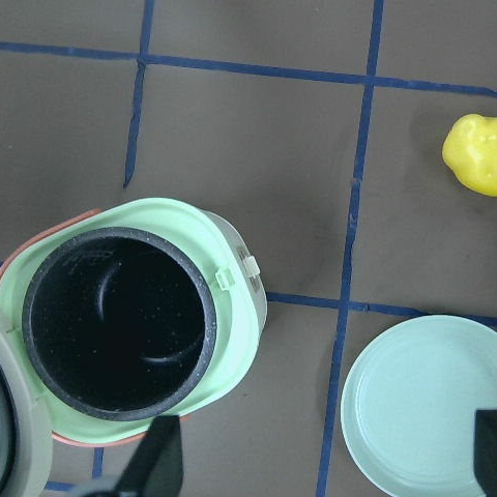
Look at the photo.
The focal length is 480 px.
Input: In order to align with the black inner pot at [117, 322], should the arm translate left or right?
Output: left
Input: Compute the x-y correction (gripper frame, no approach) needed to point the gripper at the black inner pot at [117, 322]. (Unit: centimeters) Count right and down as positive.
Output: -17.6, 4.0
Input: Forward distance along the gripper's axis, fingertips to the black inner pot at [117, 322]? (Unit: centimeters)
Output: 29.4
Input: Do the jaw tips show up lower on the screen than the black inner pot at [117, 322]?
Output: yes
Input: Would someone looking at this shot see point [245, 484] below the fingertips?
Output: yes
